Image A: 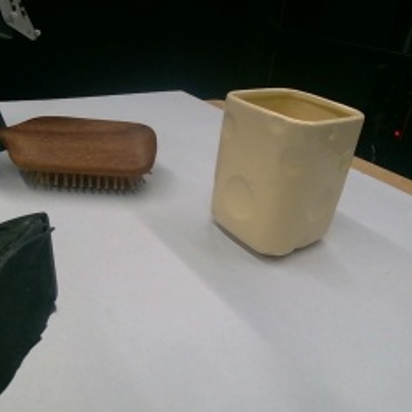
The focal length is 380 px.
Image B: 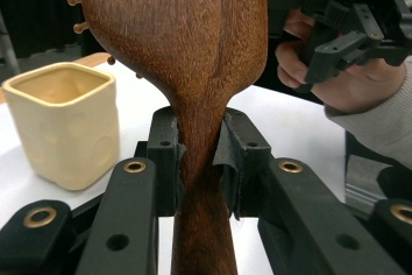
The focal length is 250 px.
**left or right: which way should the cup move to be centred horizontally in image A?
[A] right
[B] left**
[B] left

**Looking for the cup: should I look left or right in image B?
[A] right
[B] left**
[B] left

